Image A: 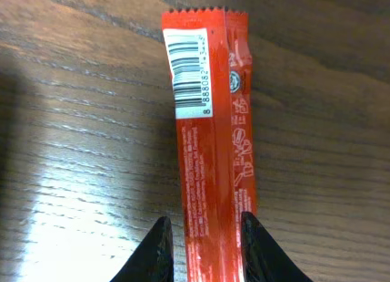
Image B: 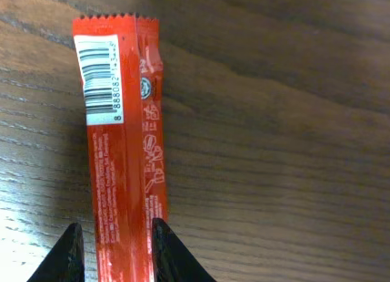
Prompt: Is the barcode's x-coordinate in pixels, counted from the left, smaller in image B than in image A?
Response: yes

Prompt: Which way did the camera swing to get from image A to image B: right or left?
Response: right

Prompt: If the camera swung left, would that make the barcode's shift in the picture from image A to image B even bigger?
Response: no

